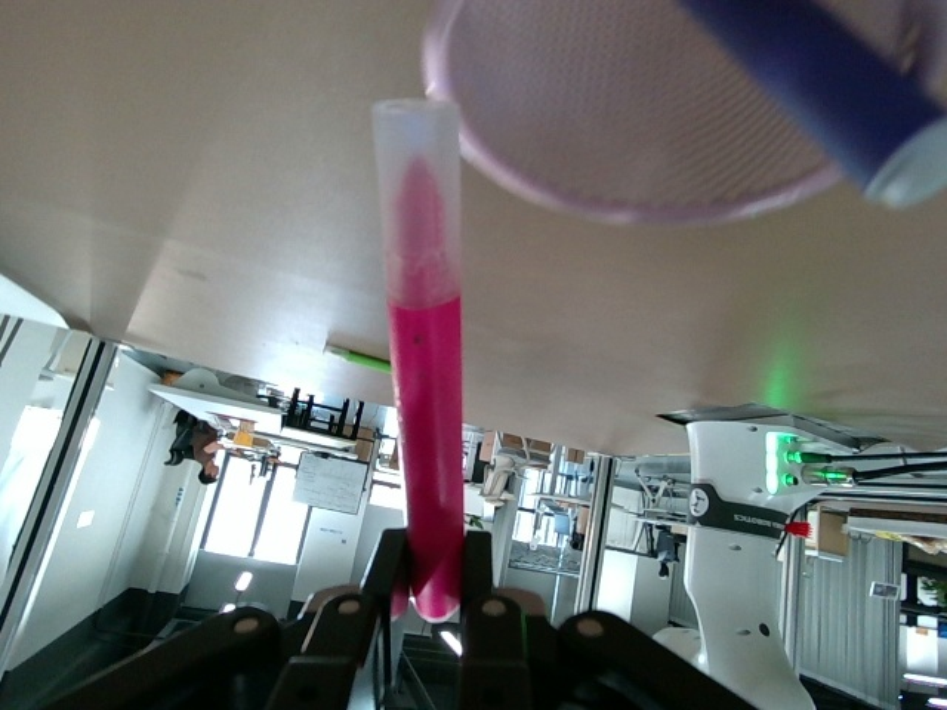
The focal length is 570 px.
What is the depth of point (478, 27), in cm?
13.7
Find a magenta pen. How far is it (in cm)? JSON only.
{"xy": [422, 369], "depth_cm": 11.6}
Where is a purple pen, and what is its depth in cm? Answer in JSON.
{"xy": [829, 73], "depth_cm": 9.2}
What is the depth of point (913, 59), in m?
0.098
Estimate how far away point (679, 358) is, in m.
0.572
